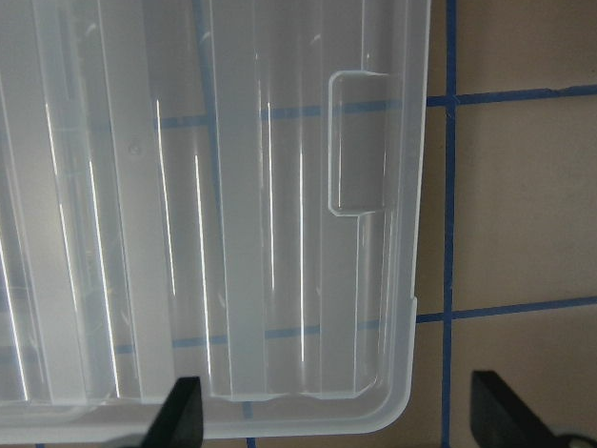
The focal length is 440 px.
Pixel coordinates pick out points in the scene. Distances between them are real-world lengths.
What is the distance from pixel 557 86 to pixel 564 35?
1.91 inches

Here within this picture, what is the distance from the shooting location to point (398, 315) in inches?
11.58

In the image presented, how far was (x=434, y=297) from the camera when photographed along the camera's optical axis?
0.50 metres

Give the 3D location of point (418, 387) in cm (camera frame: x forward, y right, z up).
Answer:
(53.0, 14.4, -19.6)

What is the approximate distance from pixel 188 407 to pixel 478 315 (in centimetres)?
45.4

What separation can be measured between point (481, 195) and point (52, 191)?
41.4cm

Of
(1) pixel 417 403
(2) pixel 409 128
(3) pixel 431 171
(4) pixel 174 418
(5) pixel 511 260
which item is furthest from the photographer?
(1) pixel 417 403

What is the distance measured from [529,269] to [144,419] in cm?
42.4

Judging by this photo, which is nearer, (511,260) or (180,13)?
(180,13)

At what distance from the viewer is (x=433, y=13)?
425 millimetres

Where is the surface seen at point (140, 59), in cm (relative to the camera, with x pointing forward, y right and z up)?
(36.2, -12.9, 13.4)

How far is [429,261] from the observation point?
1.607 feet

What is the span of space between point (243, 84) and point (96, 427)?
0.936 ft

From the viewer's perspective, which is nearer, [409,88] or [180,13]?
[409,88]

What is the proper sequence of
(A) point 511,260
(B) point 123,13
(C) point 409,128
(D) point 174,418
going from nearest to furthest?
(D) point 174,418, (C) point 409,128, (B) point 123,13, (A) point 511,260

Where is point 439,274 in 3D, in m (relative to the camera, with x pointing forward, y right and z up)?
(0.494, 0.157, -0.056)

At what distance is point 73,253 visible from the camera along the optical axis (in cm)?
38.4

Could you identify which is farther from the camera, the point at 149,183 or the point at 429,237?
the point at 429,237

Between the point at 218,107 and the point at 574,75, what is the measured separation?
362 mm

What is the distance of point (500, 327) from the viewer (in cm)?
51.7

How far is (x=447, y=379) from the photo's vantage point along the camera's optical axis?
1.737ft

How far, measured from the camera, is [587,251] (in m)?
0.50

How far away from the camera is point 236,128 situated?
38.0 centimetres
